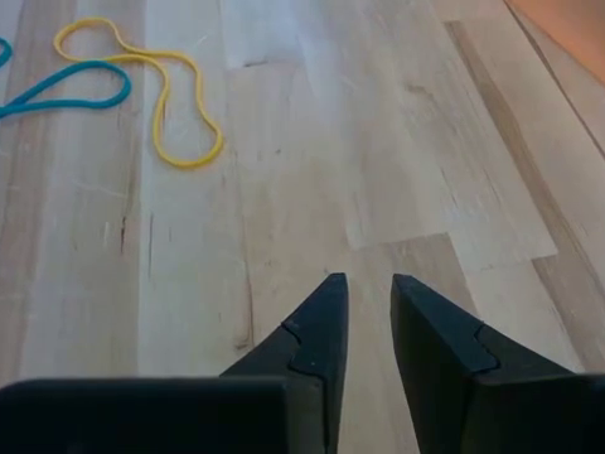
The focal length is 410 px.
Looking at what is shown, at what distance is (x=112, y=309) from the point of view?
17.4 cm

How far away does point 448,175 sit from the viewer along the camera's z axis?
0.189 metres

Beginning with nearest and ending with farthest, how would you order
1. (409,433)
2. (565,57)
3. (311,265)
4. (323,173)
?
(409,433), (311,265), (323,173), (565,57)

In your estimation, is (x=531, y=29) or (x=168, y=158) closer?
(x=168, y=158)

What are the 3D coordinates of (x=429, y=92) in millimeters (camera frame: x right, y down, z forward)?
(68, -72, 215)

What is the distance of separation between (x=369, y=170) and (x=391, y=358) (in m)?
0.087

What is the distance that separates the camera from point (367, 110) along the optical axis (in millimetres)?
213

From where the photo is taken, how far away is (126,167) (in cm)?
20.8

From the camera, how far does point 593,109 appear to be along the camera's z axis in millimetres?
201

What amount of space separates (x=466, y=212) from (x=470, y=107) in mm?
64

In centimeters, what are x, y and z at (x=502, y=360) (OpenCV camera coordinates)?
(3.1, 2.1, 6.2)

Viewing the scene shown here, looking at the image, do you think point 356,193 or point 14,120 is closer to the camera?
point 356,193

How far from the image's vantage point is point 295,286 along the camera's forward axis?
0.561 feet

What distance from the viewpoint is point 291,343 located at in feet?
0.222

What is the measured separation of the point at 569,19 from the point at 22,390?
0.297 metres

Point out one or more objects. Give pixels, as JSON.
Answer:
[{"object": "blue band", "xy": [17, 106]}, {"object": "yellow band", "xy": [163, 101]}]

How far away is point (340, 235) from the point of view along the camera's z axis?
0.180 m

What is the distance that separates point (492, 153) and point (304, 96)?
101 mm
